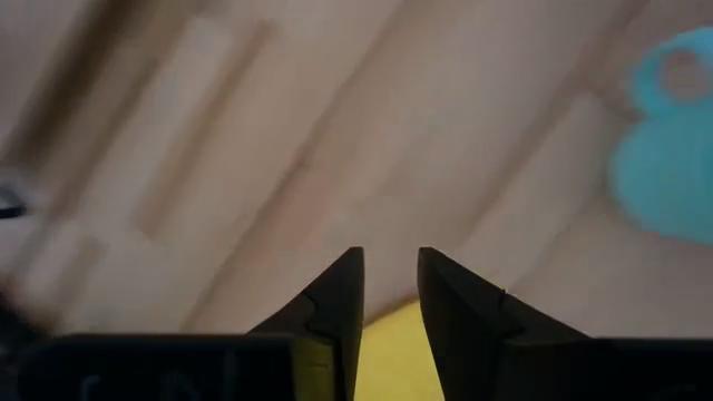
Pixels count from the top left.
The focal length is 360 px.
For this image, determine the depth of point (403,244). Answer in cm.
27.1 cm.

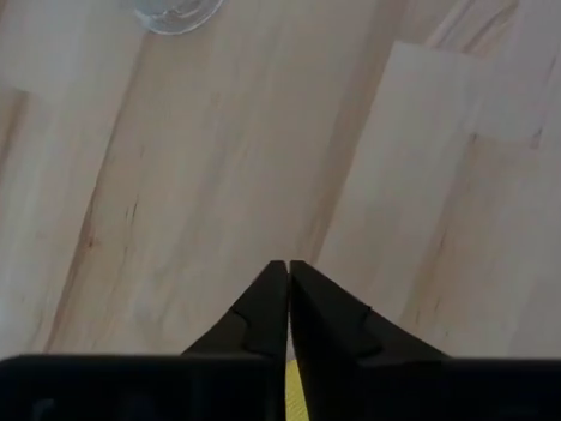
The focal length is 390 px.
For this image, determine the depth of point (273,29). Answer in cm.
21.6 cm.

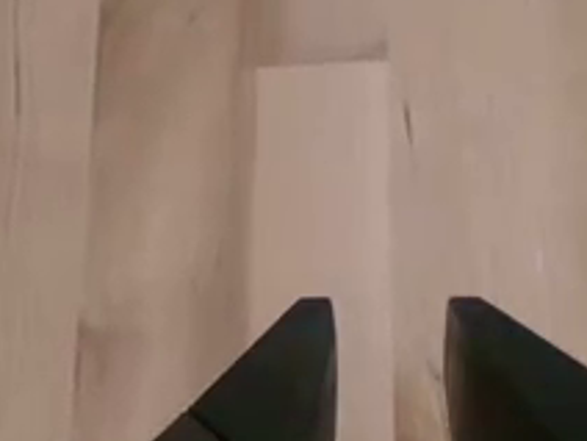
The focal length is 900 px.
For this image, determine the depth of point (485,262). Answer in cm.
25.3 cm.

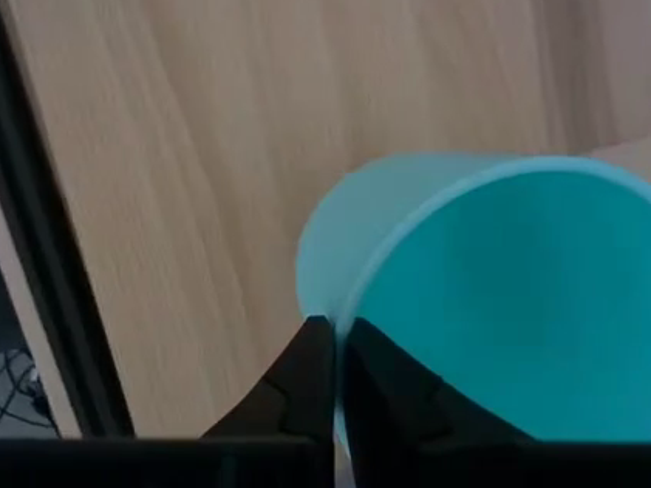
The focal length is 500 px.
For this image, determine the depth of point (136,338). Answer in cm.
21.0 cm.

